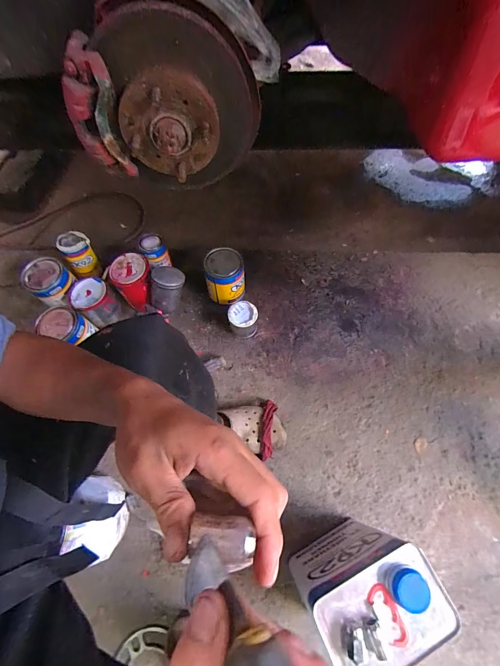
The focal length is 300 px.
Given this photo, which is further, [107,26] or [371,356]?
[371,356]

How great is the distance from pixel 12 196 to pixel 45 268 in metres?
0.733

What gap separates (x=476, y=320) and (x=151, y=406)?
101.1 cm

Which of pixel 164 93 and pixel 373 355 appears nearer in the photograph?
pixel 164 93

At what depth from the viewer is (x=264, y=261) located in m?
0.998

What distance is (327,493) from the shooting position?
0.669m

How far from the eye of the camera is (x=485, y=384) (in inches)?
31.55

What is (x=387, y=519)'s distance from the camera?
65.0 cm

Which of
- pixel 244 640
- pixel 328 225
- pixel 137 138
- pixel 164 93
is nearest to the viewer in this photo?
pixel 244 640

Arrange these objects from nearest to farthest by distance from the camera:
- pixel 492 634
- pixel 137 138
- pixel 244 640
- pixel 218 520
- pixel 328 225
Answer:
pixel 244 640 < pixel 218 520 < pixel 137 138 < pixel 492 634 < pixel 328 225

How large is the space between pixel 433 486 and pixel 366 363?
312 millimetres

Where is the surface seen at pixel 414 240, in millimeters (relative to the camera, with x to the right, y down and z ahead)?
(657, -369, 1219)

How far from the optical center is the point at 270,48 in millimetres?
386

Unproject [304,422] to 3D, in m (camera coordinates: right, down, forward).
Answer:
(0.133, 0.217, 0.739)

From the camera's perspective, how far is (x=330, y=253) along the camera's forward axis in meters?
1.004

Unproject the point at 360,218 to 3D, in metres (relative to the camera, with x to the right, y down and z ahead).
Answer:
(0.472, -0.492, 1.304)

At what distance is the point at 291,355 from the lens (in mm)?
826

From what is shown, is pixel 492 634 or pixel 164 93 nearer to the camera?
pixel 164 93

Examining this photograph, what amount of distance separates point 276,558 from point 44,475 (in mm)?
350

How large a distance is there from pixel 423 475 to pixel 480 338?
0.438m

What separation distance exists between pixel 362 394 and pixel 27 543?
0.695m

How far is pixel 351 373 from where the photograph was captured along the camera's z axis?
2.639ft

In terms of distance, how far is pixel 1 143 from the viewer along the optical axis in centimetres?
93.2
